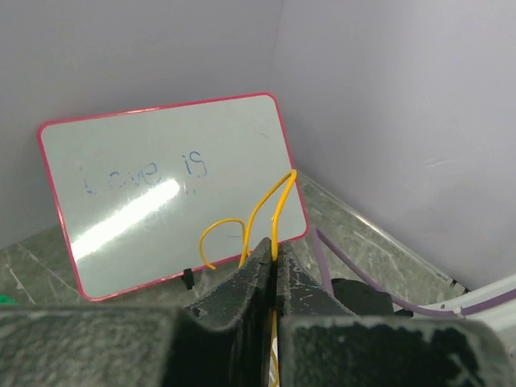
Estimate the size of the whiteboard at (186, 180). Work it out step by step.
Real size ≈ 41.6 cm
Edge pixels: (59, 215), (289, 153)
Size in the image = √((289 − 59)² + (215 − 153)²) = 238 px
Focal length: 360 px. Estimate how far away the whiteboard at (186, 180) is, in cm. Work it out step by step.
Distance = focal length × real size / size in the image = 360 × 41.6 / 238 = 62.9 cm
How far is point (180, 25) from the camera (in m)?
0.653
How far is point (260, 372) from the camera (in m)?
0.069
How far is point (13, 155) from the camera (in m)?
0.561
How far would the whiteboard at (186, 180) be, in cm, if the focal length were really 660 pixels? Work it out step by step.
Distance = focal length × real size / size in the image = 660 × 41.6 / 238 = 115.4 cm
